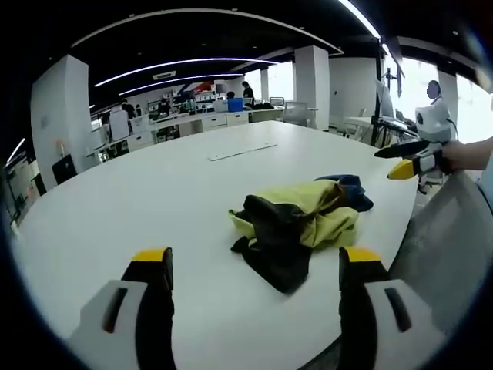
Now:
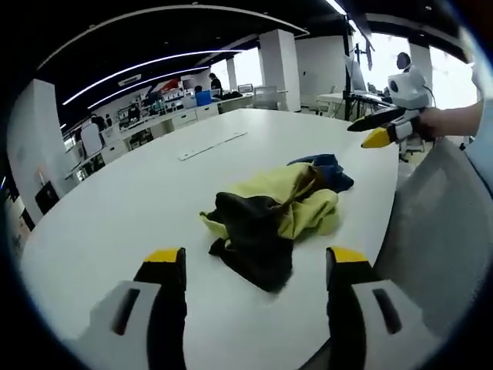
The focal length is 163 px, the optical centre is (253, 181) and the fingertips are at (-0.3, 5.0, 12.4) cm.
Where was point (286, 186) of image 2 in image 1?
[313, 198]
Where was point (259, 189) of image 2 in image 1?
[287, 197]
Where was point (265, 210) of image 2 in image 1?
[292, 216]
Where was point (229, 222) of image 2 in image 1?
[256, 222]
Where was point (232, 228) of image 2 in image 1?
[259, 228]
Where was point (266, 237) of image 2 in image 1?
[288, 241]
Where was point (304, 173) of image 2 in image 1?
[330, 189]
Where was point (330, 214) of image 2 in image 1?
[348, 230]
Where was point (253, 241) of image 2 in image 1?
[276, 243]
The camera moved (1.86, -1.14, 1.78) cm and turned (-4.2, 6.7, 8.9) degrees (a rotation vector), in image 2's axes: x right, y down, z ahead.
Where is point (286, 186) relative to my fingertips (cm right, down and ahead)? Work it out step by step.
In image 1: (313, 198)
Lens distortion: small
With the camera's turn undone = (313, 198) rotated by (4.2, -6.7, -8.9) degrees = (293, 178)
Disparity in y = 178 − 186 = -8 px, too small to triangulate
Depth by eye ≈ 26.7 cm
Right of the camera = (x − centre x) × depth / focal length = (286 − 253) × 26.7 / 163 = 5.4 cm
Down from the camera = (y − centre y) × depth / focal length = (186 − 181) × 26.7 / 163 = 0.8 cm
Offset = (right, down, depth) − fingertips = (5.4, 0.8, 26.7) − (-0.3, 5.0, 12.4) = (5.7, -4.2, 14.3) cm
Between the fingers? no
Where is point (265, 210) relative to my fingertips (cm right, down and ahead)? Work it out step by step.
In image 1: (292, 216)
Lens distortion: too large to triangulate
Depth by eye ≈ 21.2 cm
Right of the camera = (x − centre x) × depth / focal length = (265 − 253) × 21.2 / 163 = 1.6 cm
Down from the camera = (y − centre y) × depth / focal length = (210 − 181) × 21.2 / 163 = 3.8 cm
Offset = (right, down, depth) − fingertips = (1.6, 3.8, 21.2) − (-0.3, 5.0, 12.4) = (1.9, -1.2, 8.8) cm
Between the fingers? no
